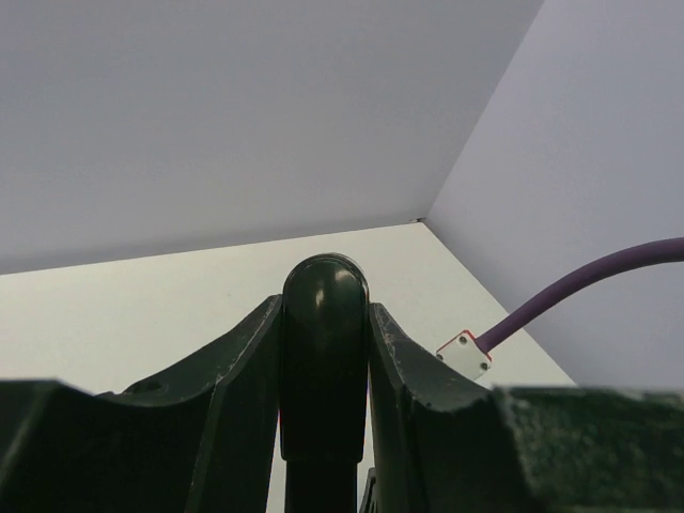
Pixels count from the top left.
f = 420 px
(1) Is the spot at (510, 111) at a shallower depth than the spot at (292, 385)?
1: Yes
2: No
Solution: 2: No
(2) whether the spot at (233, 364) is farther from the viewer than the spot at (578, 52)
1: No
2: Yes
Solution: 1: No
(3) Compute the depth of the spot at (170, 137) in camera coordinates.
1: 3.136 m
2: 0.887 m
3: 0.472 m
4: 1.668 m
Solution: 3: 0.472 m
(4) distance from camera to the spot at (504, 92)?
1: 0.703 m
2: 1.130 m
3: 0.437 m
Solution: 1: 0.703 m
(5) Based on this photo, what's the distance between the spot at (170, 137) and the spot at (233, 364)?
1: 0.219 m
2: 0.452 m
3: 0.106 m
Solution: 2: 0.452 m
